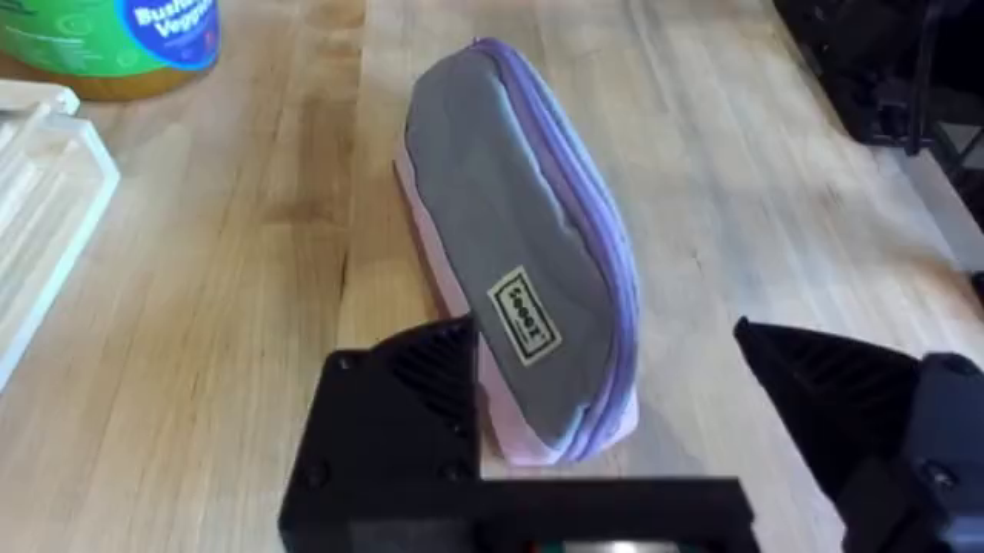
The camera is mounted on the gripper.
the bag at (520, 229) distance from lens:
0.228 m
